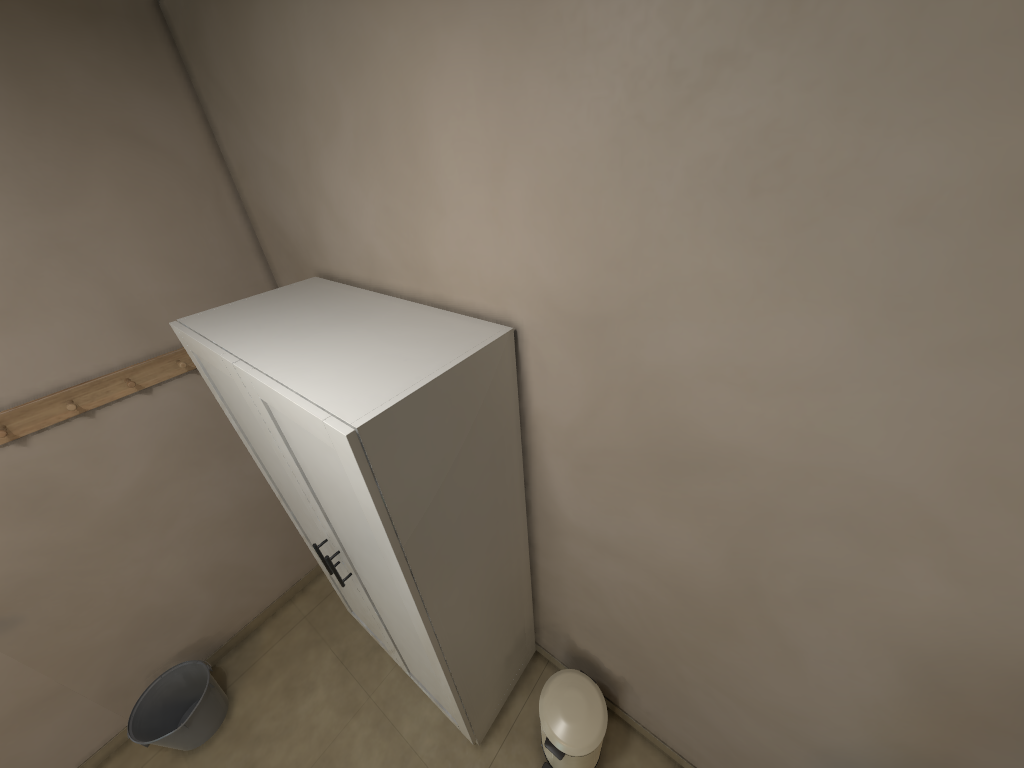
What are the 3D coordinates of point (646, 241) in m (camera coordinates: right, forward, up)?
(0.224, 0.620, 0.237)

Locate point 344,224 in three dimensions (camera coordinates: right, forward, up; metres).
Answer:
(-0.499, 1.112, 0.475)

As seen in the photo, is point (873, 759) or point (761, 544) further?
point (873, 759)

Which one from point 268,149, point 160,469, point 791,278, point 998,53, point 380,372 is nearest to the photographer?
point 998,53

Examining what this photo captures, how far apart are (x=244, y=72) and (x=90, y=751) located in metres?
2.679

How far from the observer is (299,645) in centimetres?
193.8

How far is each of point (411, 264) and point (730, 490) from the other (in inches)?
36.71

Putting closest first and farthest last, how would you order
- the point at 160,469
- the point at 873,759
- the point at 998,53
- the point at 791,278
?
the point at 998,53, the point at 791,278, the point at 873,759, the point at 160,469

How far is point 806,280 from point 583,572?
1074 millimetres

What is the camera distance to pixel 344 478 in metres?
0.756

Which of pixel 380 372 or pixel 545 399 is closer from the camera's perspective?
pixel 380 372

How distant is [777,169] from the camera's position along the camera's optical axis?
48.1 centimetres

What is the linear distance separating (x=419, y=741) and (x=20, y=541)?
1632 mm

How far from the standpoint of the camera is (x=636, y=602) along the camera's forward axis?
1.142 metres

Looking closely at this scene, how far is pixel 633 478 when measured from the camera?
899mm

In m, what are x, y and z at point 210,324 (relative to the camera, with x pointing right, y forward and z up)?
(-0.833, 1.030, 0.164)

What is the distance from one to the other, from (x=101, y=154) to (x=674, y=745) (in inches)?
112.08

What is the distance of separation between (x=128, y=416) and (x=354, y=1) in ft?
5.013

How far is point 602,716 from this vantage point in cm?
134.1

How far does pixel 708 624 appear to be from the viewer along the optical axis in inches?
38.97

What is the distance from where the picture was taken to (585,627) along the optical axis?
1.428 metres

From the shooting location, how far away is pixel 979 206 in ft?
1.310

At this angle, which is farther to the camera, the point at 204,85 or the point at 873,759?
the point at 204,85
